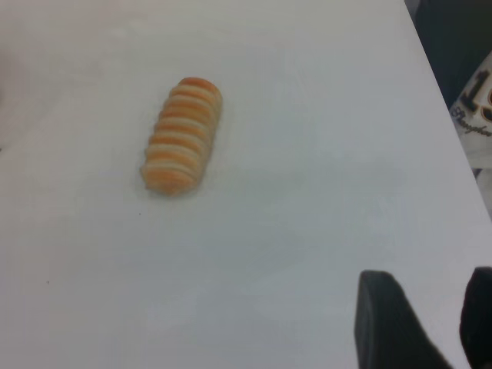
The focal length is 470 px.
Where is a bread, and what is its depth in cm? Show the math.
Location: (180, 142)
Edges: (154, 128), (211, 145)
Size in pixels = sqrt((211 - 154)^2 + (145 - 128)^2) = 59 px
Actual size ≈ 6.2 cm
Depth = focal length * actual size / size in pixels = 470 * 6.2 / 59 = 49.4 cm
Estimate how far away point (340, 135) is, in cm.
53.3
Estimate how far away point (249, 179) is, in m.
0.500
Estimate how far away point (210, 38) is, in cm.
61.2
